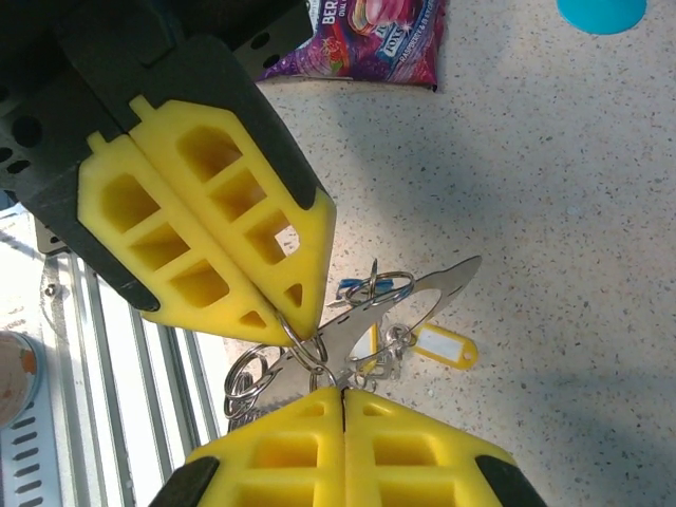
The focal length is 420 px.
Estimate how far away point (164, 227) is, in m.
0.090
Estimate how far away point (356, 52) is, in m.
0.345
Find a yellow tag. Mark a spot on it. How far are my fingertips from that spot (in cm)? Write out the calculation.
Where the fingertips would meet: at (345, 411), depth ~ 9.3 cm
Yellow tag: at (444, 346), depth ~ 28.9 cm
Forward = object depth - fingertip depth = 28.9 - 9.3 = 19.6 cm
Right of the fingertips ~ 7.2 cm
Down from the fingertips ~ 2.8 cm
Total distance = sqrt(forward**2 + right**2 + down**2) = sqrt(19.6**2 + 7.2**2 + 2.8**2) = 21.1 cm
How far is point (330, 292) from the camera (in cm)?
30.9
